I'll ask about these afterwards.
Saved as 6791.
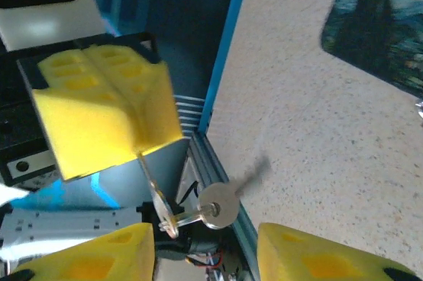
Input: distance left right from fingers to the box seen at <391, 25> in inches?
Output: The off-center distance of the box seen at <391, 25> from the gripper centerline is 4.2 inches right.
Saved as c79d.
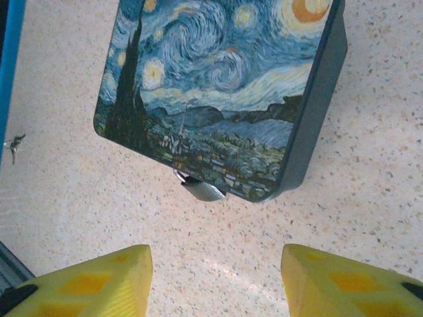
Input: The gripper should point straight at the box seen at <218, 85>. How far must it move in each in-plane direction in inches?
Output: The horizontal and vertical correction to target the box seen at <218, 85> is 0.1 inches right and 1.7 inches up.
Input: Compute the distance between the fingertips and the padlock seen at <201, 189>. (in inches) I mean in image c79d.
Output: The separation between the fingertips and the padlock seen at <201, 189> measures 5.2 inches.
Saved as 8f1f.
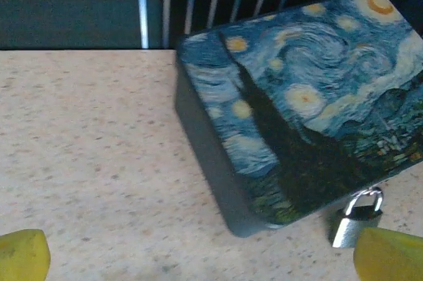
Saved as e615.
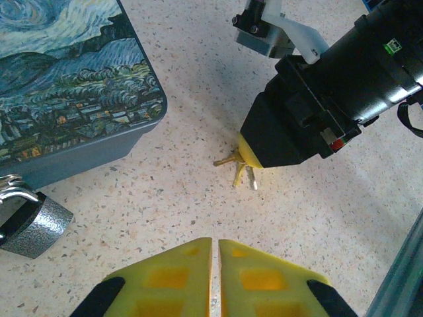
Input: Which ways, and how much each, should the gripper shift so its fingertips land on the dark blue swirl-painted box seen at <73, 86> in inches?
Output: The move that takes the tool tip to the dark blue swirl-painted box seen at <73, 86>, in its own frame, is 2.6 inches left, 1.9 inches up and 2.0 inches forward.
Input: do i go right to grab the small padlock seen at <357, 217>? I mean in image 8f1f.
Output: Yes
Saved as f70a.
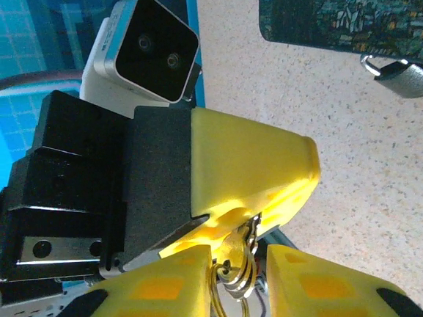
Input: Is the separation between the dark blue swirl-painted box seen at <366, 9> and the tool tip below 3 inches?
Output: No
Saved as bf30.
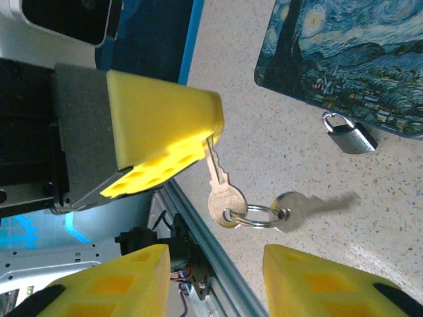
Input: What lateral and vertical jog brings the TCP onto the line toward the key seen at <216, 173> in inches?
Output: To point right at the key seen at <216, 173>, I need to shift 0.0 inches right and 1.0 inches up.
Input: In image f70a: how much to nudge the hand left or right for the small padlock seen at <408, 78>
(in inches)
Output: Measured left/right from the fingertips, the small padlock seen at <408, 78> sits 4.1 inches right.
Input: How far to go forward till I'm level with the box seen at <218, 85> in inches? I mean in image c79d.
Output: For the fingertips to be even with the box seen at <218, 85>, the arm must advance 3.8 inches.
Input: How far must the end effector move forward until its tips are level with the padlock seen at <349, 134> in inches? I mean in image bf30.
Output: Ignoring sideways offset, the padlock seen at <349, 134> is ahead of the fingertips along the gripper's axis by 5.5 inches.
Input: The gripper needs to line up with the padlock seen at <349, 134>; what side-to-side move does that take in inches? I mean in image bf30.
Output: Seen from the wrist camera, the padlock seen at <349, 134> is offset from the fingertips by 4.5 inches right.
